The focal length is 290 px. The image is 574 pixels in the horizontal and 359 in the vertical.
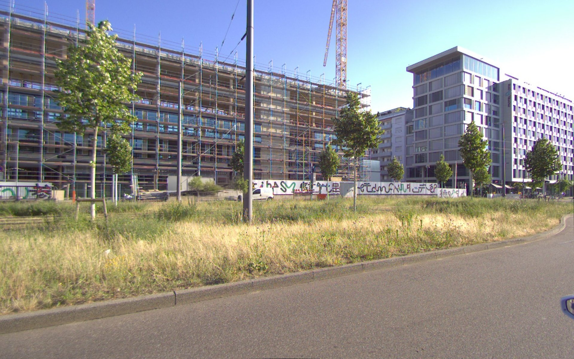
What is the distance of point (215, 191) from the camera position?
39.1 metres

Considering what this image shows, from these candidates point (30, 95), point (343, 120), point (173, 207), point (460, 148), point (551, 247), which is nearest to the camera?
point (551, 247)

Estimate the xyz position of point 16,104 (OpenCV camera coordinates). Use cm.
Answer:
(-3058, -830, 3306)

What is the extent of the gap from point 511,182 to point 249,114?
86.3 meters

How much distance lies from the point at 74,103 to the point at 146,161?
3549 cm

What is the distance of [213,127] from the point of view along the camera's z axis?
147ft

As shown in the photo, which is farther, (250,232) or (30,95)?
(30,95)

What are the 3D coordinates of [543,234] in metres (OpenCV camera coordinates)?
(8.05, 1.59, 9.33)

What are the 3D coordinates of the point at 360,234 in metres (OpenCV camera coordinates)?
(2.00, 1.40, 8.20)

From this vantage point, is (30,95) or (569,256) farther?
(30,95)

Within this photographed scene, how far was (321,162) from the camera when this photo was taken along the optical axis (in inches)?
1239

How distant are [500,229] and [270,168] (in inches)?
1720

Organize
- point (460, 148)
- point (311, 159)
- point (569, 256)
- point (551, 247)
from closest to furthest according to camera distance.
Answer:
point (569, 256)
point (551, 247)
point (460, 148)
point (311, 159)

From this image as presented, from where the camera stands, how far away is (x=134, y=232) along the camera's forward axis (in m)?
7.02

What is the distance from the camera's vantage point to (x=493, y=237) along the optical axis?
7.76 meters

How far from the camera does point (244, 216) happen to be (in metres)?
10.8

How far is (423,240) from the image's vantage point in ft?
23.2

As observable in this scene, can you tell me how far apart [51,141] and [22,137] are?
258 centimetres

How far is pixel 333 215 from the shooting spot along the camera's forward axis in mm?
11177

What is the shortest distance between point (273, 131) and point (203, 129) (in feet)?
39.4

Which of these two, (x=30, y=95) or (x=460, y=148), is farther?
(x=30, y=95)

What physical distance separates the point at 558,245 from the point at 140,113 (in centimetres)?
4438

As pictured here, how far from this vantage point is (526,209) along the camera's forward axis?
13.3 metres
